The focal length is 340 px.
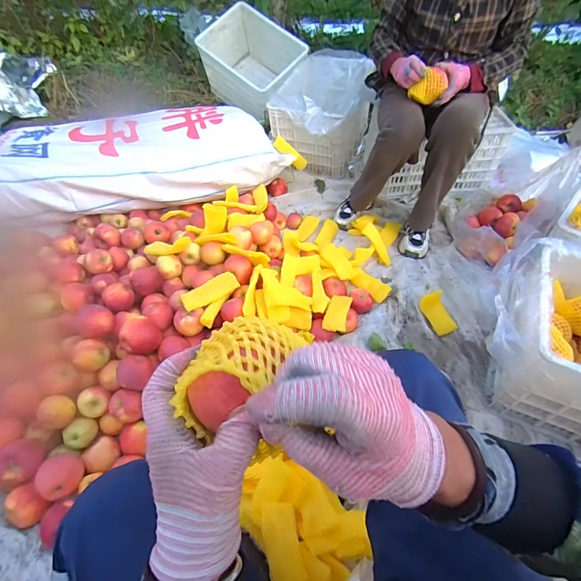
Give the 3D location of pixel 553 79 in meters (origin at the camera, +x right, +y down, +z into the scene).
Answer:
(1.566, -1.258, 2.015)

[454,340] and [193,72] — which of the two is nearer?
[454,340]

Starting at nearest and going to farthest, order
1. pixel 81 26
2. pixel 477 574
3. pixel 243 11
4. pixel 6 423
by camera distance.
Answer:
pixel 477 574 → pixel 6 423 → pixel 243 11 → pixel 81 26

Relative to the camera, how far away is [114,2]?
6.462 ft

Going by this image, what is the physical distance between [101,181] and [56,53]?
1.454 m

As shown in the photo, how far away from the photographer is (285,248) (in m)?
1.169

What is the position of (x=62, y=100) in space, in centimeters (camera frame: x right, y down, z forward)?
(-123.6, -102.9, 183.6)

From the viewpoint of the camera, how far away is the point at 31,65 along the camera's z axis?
1.755 m

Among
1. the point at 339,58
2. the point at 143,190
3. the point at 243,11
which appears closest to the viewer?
the point at 143,190

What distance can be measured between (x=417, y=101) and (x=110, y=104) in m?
1.712

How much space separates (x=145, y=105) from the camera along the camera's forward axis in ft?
6.234

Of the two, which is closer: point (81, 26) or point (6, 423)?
point (6, 423)

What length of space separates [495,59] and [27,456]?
165.8 centimetres

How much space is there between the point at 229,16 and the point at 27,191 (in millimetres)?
1303

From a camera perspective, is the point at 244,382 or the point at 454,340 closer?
the point at 244,382

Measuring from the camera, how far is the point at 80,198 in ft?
3.771

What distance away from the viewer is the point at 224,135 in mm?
1317

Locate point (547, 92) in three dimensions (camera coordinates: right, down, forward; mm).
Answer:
(1478, -1139, 1945)

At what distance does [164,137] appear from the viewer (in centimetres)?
130.1

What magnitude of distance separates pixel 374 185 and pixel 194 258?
0.685 metres

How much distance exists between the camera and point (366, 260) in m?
1.193

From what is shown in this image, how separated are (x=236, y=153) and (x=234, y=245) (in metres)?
0.505

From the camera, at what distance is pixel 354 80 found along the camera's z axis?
1551 millimetres
